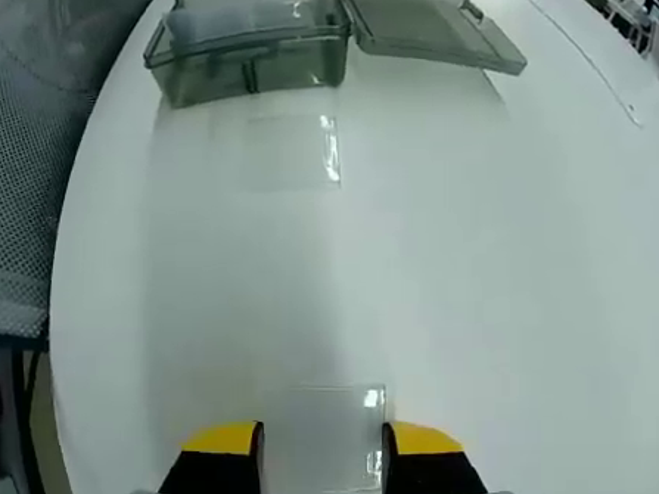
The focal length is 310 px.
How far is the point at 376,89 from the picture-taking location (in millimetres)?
181

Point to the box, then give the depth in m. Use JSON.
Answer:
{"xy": [252, 33], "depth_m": 0.131}

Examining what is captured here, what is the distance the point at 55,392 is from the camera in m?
0.106

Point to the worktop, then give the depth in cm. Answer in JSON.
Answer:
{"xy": [525, 264], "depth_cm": 14.4}

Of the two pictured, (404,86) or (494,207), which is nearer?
(494,207)

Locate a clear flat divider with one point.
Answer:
(325, 434)

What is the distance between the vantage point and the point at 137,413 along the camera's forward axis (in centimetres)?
10.9

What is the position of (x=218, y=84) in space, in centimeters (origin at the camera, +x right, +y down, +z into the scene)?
(-6.3, -9.9, 15.9)

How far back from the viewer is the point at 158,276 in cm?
13.3

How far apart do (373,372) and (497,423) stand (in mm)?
69

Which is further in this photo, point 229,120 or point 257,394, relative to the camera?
point 229,120

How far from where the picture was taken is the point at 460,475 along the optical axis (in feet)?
0.195

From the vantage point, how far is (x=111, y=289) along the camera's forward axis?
12.9 cm

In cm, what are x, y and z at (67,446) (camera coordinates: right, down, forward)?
(-14.3, 10.3, 9.6)

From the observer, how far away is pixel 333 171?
0.156 metres

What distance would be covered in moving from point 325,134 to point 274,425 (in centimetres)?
14.7

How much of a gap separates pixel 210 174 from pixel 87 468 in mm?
175

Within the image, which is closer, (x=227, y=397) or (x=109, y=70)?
(x=227, y=397)

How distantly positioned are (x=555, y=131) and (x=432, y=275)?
0.175 metres

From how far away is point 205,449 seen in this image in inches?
2.92
